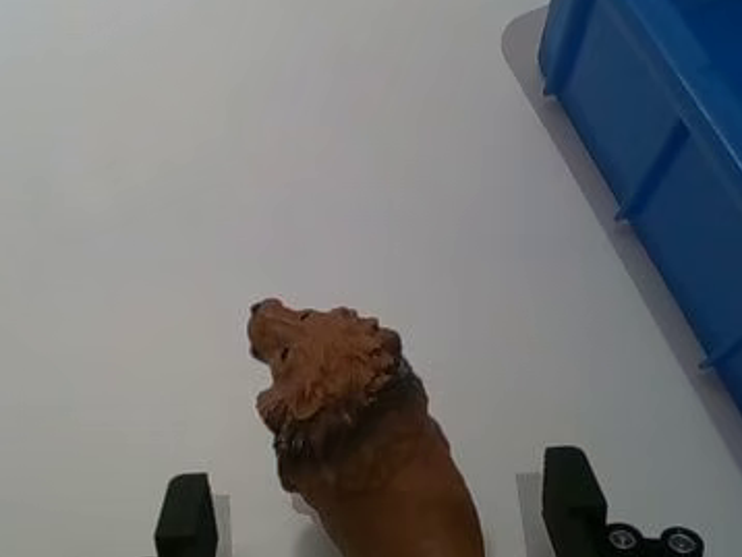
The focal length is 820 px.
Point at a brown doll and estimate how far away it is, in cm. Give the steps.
Location: (359, 444)
Edge pixels: (320, 517), (450, 458)
Size in the image = √((450 - 320)² + (517 - 458)²) = 143 px
Real size ≈ 2.6 cm
Depth = focal length · real size / size in the image = 820 · 2.6 / 143 = 14.9 cm
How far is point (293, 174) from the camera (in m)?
0.24
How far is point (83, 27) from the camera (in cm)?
26.6
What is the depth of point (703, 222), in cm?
19.2
